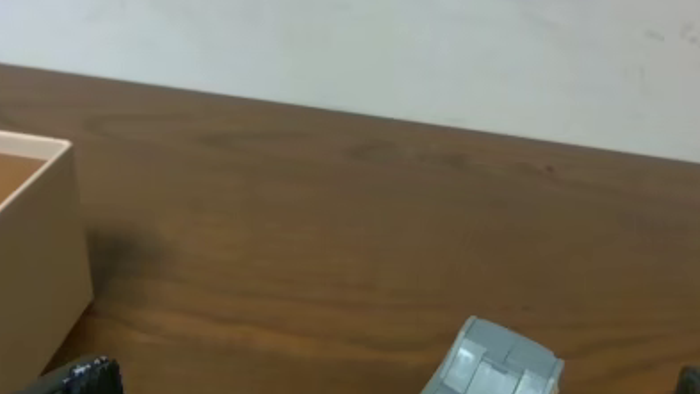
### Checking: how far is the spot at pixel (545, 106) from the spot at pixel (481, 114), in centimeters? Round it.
Close to 7 cm.

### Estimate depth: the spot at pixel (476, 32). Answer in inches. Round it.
Roughly 22 in from the viewpoint.

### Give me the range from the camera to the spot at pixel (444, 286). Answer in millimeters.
Depth: 391 mm.

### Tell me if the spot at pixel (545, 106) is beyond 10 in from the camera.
Yep.

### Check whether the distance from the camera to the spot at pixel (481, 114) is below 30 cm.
Nope.

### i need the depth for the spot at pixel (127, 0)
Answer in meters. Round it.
I'd estimate 0.56 m.

